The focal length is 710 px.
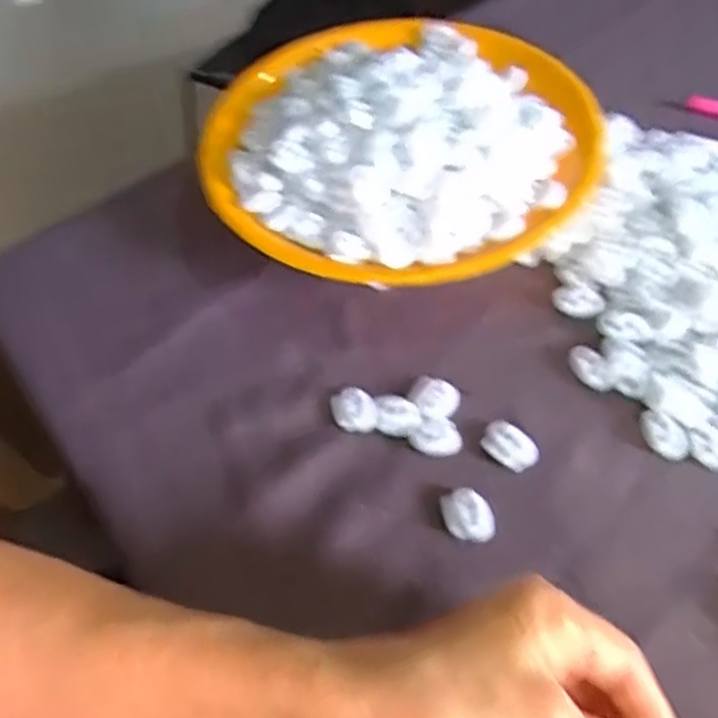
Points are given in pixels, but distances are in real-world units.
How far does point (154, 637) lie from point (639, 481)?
0.224 meters

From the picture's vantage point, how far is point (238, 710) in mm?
239

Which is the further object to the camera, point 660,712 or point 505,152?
point 505,152

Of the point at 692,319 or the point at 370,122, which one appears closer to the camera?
the point at 692,319

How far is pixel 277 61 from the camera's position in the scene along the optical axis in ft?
1.652

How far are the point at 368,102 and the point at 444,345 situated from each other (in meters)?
0.158

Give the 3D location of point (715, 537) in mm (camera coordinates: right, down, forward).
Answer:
(159, 79, 316)

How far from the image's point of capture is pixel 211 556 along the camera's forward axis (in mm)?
331

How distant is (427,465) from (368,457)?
0.097 ft

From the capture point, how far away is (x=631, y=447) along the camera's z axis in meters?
0.347

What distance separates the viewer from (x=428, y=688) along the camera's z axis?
22.4 cm

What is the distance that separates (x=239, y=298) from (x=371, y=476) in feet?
0.460

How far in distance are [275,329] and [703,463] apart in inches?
9.15

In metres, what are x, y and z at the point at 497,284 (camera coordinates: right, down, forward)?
(0.081, -0.043, 0.412)

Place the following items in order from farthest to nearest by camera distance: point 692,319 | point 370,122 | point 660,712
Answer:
point 370,122, point 692,319, point 660,712

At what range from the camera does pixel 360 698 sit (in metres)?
0.228

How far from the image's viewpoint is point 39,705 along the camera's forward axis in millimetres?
261

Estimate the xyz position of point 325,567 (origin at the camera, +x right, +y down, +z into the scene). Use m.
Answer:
(-0.015, 0.095, 0.328)

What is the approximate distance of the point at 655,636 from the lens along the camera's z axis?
302 millimetres

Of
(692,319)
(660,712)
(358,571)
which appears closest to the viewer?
(660,712)

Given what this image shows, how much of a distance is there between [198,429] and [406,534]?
11.9 cm

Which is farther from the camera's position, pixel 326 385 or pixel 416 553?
pixel 326 385

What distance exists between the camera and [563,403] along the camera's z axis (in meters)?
0.366
